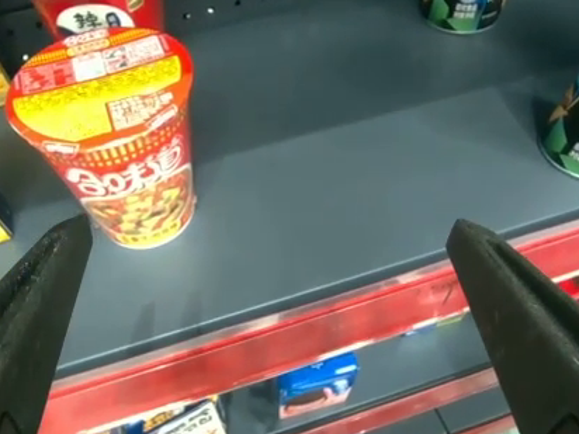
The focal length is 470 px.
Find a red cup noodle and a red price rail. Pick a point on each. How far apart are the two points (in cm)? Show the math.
Red cup noodle: pixel (114, 134), depth ~ 20.8 cm
Red price rail: pixel (347, 330), depth ~ 28.9 cm
Difference across the image ~ 15.9 cm
Depth difference = 28.9 - 20.8 = 8.1 cm
Total distance = sqrt(difference across the image**2 + depth difference**2) = sqrt(15.9**2 + 8.1**2) = 17.8 cm
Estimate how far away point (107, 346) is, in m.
0.267
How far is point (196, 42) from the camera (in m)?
0.412
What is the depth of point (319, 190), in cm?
31.8
